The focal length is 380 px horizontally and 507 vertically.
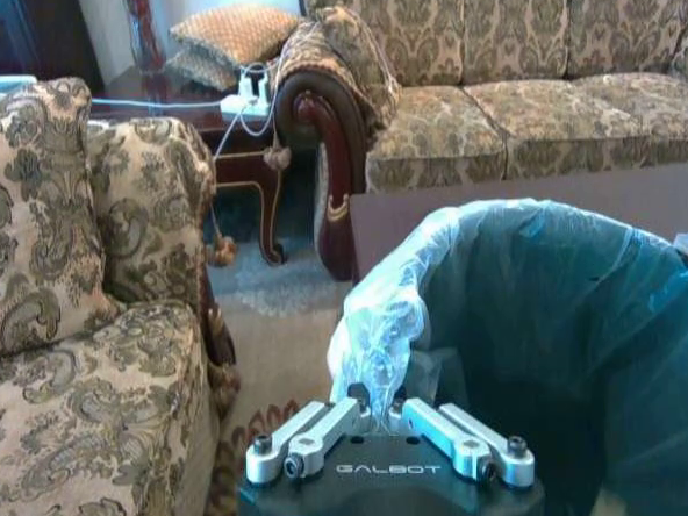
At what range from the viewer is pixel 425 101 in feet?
5.45

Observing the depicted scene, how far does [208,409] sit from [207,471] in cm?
11.7

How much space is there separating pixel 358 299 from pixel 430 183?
4.154 feet

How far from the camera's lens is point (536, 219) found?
0.733 ft

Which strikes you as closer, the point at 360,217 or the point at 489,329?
the point at 489,329

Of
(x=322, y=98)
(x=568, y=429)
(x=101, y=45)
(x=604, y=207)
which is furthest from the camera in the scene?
(x=101, y=45)

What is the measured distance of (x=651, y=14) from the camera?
5.852 ft

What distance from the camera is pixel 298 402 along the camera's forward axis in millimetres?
1231

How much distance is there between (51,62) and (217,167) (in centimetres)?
97.1

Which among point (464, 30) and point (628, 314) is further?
point (464, 30)

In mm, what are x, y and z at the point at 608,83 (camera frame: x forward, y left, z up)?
(1770, -1274, 632)

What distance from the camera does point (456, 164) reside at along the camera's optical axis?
1389 mm

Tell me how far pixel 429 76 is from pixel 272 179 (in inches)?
34.71

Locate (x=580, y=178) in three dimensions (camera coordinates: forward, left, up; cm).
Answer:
(102.0, -65.6, 16.6)

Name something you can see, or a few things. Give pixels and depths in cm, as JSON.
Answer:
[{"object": "bin", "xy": [538, 322], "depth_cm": 24.3}]

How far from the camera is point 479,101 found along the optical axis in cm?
168.7

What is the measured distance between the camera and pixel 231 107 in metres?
1.48

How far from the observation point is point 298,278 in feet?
5.38
